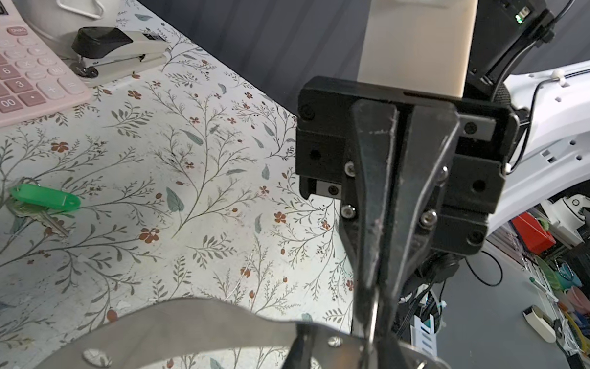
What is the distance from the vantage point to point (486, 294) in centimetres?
60.5

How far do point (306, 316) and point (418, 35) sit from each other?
0.331 metres

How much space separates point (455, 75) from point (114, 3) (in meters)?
0.449

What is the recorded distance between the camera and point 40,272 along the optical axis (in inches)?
11.87

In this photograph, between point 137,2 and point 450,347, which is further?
point 137,2

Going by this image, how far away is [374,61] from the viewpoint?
0.147 meters

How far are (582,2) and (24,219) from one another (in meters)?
0.787

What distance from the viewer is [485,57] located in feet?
0.624

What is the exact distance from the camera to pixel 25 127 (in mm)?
372

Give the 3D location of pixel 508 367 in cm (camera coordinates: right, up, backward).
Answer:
(35.0, -27.8, -50.7)

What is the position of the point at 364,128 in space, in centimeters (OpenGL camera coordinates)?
(2.8, 2.1, -12.6)

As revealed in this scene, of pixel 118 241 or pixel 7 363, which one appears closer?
pixel 7 363

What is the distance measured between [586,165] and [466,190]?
30.2 cm

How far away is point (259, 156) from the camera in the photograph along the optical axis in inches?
20.73

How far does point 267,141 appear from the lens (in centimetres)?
55.9

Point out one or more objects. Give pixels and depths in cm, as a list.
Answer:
- desk (203,175): 44.6 cm
- green key (45,196): 33.1 cm

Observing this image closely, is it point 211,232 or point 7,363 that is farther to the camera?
point 211,232

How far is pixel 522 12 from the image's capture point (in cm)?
17.3
